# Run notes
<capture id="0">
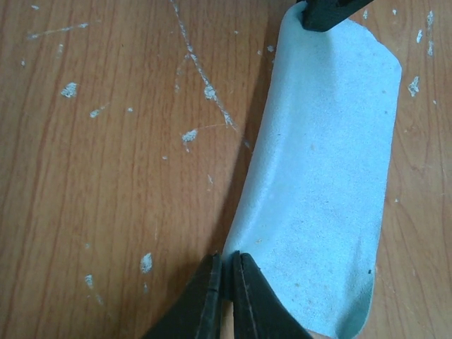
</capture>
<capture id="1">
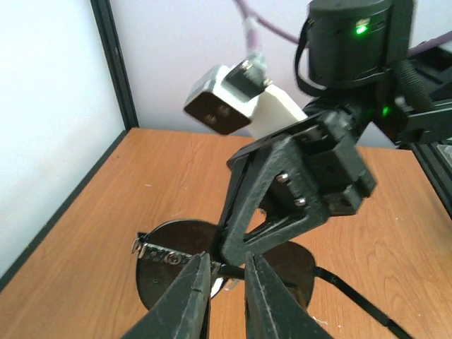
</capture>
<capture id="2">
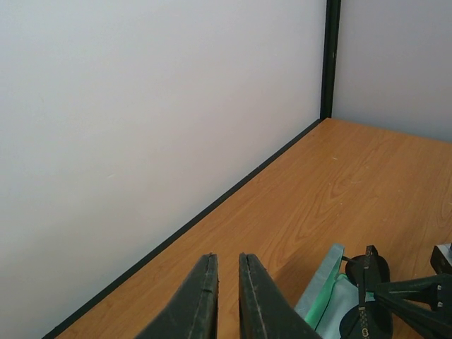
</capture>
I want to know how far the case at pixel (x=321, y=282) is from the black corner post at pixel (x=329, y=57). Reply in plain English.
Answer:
That's roughly 70.8 centimeters.
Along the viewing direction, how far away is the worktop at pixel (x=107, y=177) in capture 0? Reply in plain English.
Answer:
Approximately 9.6 centimeters.
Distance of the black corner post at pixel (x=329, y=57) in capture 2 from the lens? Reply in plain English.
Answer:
The camera is 83.3 centimeters from the black corner post at pixel (x=329, y=57) in capture 2.
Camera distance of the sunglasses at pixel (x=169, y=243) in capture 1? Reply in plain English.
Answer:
Close to 15.4 centimeters.
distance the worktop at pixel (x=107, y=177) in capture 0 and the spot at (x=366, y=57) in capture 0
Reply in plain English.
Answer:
Close to 13.3 centimeters.
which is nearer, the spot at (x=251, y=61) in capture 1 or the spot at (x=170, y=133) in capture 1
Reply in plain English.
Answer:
I'd say the spot at (x=251, y=61) in capture 1.
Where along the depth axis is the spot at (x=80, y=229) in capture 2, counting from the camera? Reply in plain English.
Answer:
I'd estimate 43.7 centimeters.
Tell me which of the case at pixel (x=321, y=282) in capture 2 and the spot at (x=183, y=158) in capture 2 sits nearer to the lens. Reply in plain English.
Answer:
The case at pixel (x=321, y=282) in capture 2 is nearer the lens.
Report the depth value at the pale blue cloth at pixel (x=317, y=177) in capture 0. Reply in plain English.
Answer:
Estimated at 11.5 centimeters.
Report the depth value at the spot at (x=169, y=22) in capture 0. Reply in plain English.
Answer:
The camera is 11.6 centimeters from the spot at (x=169, y=22) in capture 0.
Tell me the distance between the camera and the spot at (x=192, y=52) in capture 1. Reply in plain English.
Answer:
It's about 64.6 centimeters away.
